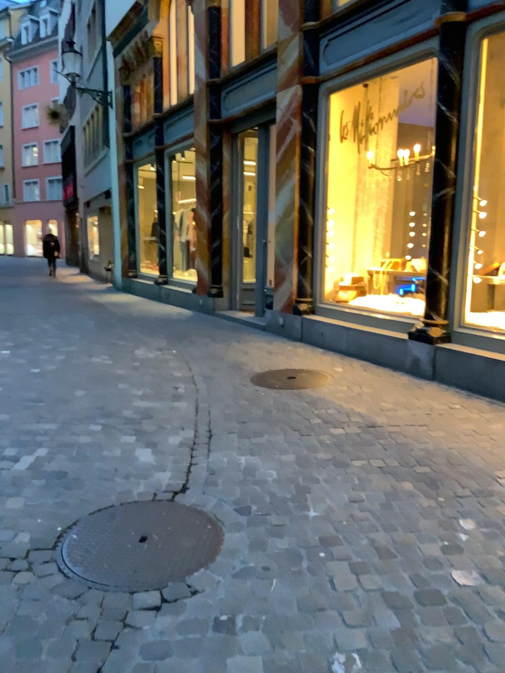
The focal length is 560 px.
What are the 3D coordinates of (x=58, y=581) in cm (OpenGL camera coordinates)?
(-75, -98, -218)

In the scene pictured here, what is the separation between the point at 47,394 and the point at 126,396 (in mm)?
626

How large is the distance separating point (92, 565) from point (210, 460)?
112cm

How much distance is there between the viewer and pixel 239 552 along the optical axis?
2.38 metres

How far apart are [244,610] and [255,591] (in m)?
0.11

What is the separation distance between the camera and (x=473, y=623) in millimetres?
1913

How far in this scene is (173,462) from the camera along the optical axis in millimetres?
3277

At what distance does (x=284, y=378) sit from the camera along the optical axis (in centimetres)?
492

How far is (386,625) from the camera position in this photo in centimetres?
191

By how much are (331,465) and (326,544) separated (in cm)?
82

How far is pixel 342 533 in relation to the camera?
8.18ft

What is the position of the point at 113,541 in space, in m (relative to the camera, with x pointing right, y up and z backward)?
(-0.61, -0.93, -2.46)

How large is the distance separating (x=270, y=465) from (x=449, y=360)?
2.28 metres

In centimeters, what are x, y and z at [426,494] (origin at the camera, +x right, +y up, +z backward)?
(88, -83, -284)

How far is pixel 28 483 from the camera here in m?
2.95

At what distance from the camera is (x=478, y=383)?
450 cm

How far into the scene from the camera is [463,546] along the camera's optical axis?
7.77 ft

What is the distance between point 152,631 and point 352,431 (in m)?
2.11
